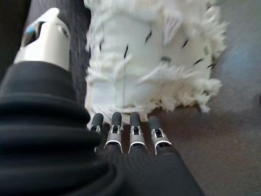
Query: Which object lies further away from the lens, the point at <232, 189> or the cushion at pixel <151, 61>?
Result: point at <232, 189>
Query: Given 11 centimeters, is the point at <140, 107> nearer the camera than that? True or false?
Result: False
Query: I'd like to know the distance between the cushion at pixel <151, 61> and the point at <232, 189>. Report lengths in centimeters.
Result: 49.6
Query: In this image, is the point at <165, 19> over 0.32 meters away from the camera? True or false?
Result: False
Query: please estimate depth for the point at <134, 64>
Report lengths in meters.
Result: 0.220
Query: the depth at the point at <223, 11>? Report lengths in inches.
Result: 15.3
